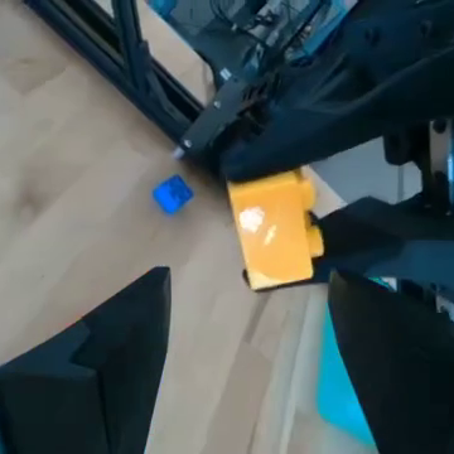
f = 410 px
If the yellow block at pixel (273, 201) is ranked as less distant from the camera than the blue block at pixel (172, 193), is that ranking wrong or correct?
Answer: correct
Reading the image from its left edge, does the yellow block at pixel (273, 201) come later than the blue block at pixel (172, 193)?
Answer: yes
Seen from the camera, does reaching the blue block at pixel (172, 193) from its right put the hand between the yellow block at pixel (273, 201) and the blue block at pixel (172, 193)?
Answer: yes
